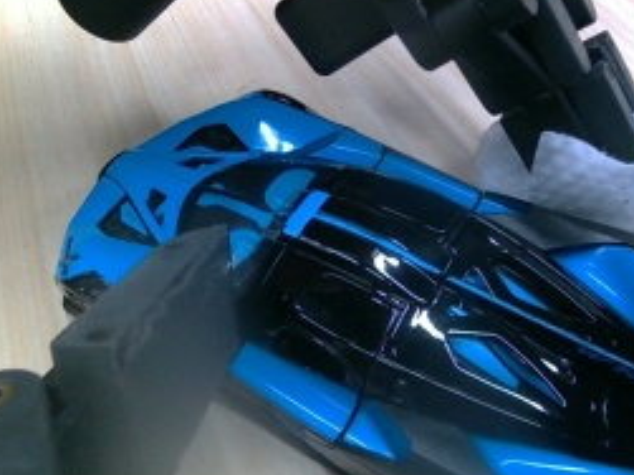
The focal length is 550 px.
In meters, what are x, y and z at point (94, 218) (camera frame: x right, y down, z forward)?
(-0.050, -0.004, 0.133)

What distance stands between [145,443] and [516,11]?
0.254 feet

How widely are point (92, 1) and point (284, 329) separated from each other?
95mm

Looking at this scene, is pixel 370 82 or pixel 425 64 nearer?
pixel 425 64

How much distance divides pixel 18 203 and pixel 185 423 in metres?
0.114

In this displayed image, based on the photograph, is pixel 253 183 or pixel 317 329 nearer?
pixel 317 329

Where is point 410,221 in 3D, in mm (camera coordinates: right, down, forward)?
(18, -3, 104)

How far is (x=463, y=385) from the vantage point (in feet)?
0.294

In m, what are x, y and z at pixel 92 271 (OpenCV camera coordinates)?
(-0.043, 0.007, 0.115)

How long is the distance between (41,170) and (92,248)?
0.202 feet

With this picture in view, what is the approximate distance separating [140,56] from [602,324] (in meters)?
0.172

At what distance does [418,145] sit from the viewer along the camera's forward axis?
160 mm

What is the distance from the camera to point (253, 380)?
10.2 cm

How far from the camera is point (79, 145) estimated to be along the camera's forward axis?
17.5cm

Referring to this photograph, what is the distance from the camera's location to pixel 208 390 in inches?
3.27

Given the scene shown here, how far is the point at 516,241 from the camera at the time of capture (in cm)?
10.2

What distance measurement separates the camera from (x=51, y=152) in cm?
17.5

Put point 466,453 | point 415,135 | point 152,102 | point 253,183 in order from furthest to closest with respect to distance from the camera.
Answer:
1. point 152,102
2. point 415,135
3. point 253,183
4. point 466,453

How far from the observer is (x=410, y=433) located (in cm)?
9.0

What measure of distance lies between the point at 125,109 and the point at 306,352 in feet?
0.388

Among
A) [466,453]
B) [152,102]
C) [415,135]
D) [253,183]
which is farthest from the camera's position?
[152,102]

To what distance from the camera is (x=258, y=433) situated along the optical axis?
119 millimetres

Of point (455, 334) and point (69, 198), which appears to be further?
point (69, 198)
